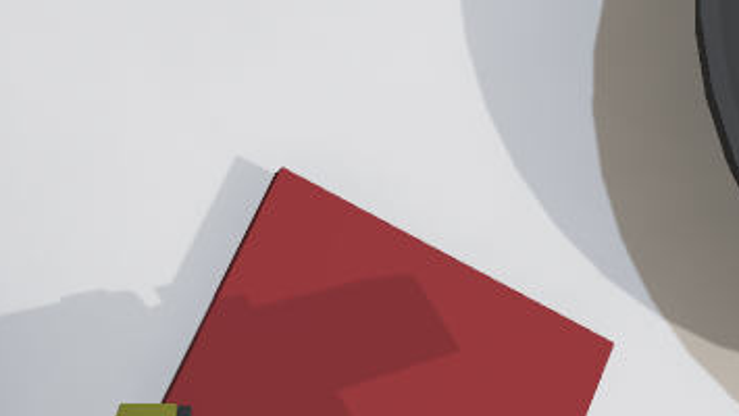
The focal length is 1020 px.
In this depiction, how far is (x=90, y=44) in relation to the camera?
15.6 centimetres

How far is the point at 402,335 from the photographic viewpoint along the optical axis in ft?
0.52

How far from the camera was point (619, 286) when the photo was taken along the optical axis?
176 millimetres

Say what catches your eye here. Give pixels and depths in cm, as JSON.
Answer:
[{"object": "tile", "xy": [373, 406], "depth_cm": 15.5}]

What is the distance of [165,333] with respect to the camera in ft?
0.50

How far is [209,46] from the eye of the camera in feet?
0.53

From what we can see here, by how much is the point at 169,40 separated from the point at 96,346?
0.05 meters

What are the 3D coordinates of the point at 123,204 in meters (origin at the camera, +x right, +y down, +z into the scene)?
(-0.038, 0.000, 0.154)

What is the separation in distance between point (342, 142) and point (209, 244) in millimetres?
27

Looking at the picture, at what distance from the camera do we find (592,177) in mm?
178

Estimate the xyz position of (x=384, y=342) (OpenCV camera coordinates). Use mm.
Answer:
(2, 20, 157)

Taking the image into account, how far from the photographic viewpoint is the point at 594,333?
16.7 cm

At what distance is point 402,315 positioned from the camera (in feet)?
0.52
